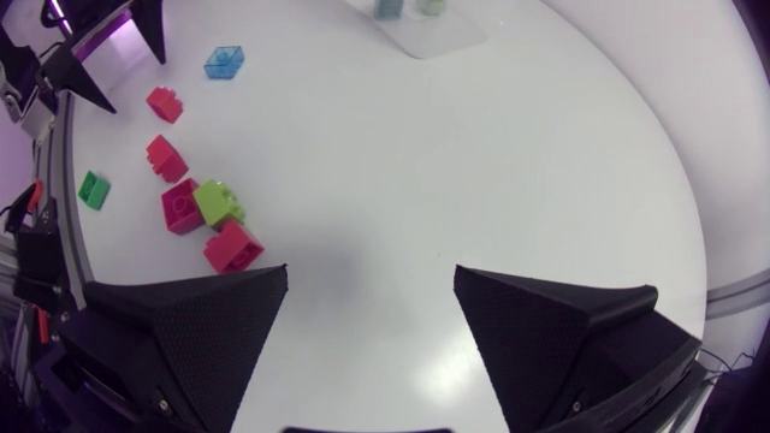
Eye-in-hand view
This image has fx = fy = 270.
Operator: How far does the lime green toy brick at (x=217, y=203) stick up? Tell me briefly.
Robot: It stands 3.1 cm high.
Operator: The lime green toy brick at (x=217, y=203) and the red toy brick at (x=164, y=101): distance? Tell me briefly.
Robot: Somewhere around 14.0 cm.
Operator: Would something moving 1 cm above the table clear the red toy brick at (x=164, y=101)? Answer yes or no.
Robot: no
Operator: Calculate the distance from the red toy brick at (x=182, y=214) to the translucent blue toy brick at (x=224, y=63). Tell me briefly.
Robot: I get 16.4 cm.
